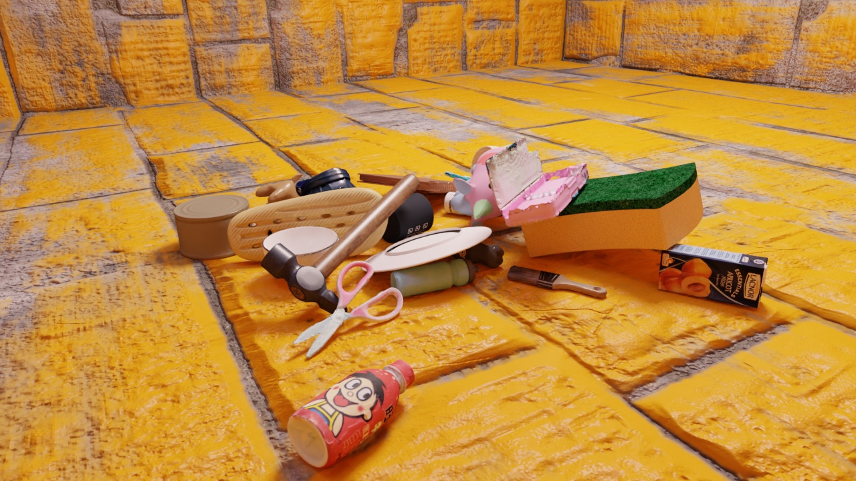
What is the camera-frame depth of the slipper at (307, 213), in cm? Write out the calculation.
Edge pixels: (227, 231), (386, 221)
Actual span parallel to the image plane ≈ 26.5 cm
Span in the image = √((386 - 227)² + (231 - 221)²) = 159 px
Focal length ≈ 610 px
Depth = focal length × actual span / span in the image = 610 × 26.5 / 159 = 101.7 cm
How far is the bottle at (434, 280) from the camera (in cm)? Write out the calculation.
Edge pixels: (390, 285), (476, 268)
Actual span parallel to the image plane ≈ 12.7 cm
Span in the image = √((476 - 390)² + (285 - 268)²) = 88 px
Depth = focal length × actual span / span in the image = 610 × 12.7 / 88 = 88.0 cm
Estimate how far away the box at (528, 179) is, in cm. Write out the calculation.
Edge pixels: (488, 175), (589, 175)
Actual span parallel to the image plane ≈ 15.4 cm
Span in the image = 589 - 488 = 101 px
Depth = focal length × actual span / span in the image = 610 × 15.4 / 101 = 93.0 cm
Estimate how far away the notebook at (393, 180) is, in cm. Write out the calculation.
Edge pixels: (359, 173), (456, 190)
Actual span parallel to the image plane ≈ 19.9 cm
Span in the image = √((456 - 359)² + (190 - 173)²) = 98 px
Depth = focal length × actual span / span in the image = 610 × 19.9 / 98 = 123.9 cm
